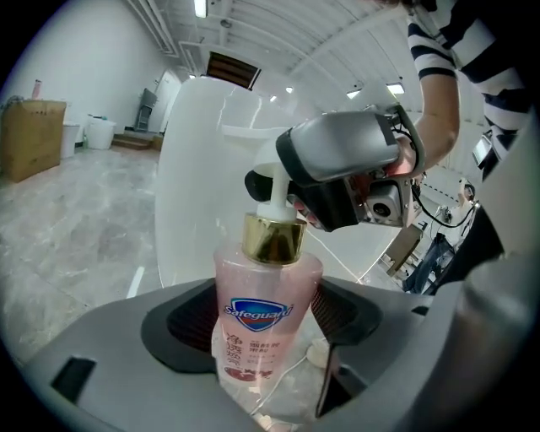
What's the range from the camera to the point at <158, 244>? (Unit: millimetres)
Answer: 235
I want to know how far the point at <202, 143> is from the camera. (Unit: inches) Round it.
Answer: 6
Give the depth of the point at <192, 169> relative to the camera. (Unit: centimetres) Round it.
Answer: 18
